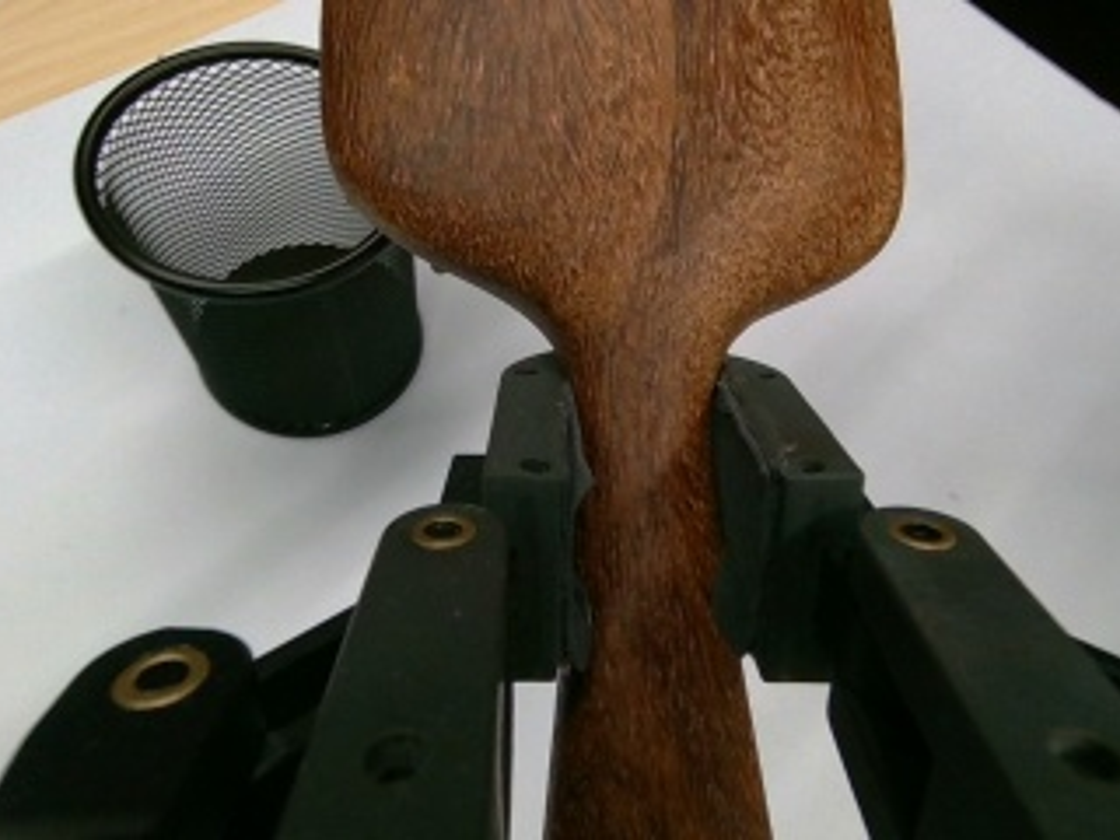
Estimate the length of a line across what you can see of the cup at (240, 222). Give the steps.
True span: about 12.3 cm
Endpoints: (167, 62), (335, 428)
Span in pixels = sqrt((335 - 167)^2 + (428 - 62)^2) = 403 px
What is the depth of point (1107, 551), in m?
0.31
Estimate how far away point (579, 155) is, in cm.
10.4
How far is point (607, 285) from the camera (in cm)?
10.4
